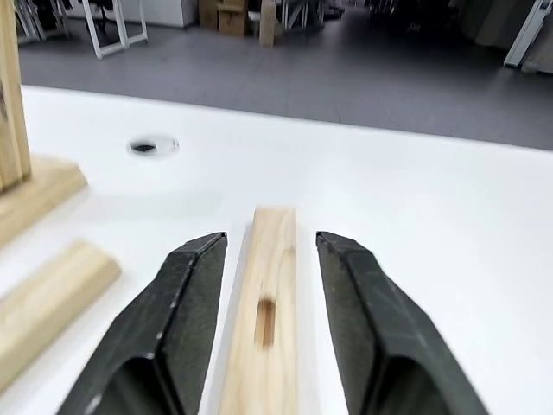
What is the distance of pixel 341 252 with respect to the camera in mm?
75

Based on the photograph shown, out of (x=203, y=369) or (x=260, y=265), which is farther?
(x=260, y=265)

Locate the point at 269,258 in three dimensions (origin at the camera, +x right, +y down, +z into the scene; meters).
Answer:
(-0.003, 0.024, 0.180)

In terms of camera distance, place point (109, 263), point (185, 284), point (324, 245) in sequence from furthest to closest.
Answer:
point (109, 263), point (324, 245), point (185, 284)

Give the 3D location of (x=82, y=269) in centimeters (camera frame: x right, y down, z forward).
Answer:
(-11.9, 2.8, 16.4)

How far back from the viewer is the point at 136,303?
6.0cm

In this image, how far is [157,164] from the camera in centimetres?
28.5

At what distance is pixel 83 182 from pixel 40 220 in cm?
5.2

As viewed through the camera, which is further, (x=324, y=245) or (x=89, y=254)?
(x=89, y=254)

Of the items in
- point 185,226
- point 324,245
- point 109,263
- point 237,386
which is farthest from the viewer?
point 185,226

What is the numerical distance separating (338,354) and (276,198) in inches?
7.81

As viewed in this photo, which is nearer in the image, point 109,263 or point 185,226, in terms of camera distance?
point 109,263

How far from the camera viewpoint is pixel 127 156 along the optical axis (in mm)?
291

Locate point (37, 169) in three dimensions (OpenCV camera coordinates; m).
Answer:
(-0.208, -0.048, 0.230)

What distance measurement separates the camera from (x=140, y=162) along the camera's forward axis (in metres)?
0.29

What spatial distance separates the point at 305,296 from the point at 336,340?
110 millimetres

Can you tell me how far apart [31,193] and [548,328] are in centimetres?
40.3

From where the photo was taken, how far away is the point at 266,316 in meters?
0.15

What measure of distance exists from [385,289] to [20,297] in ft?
0.64

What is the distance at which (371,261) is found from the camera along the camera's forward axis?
0.230 feet

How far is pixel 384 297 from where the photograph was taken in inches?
2.38

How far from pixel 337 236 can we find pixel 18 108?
0.781ft

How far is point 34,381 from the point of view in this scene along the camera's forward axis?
0.449 ft
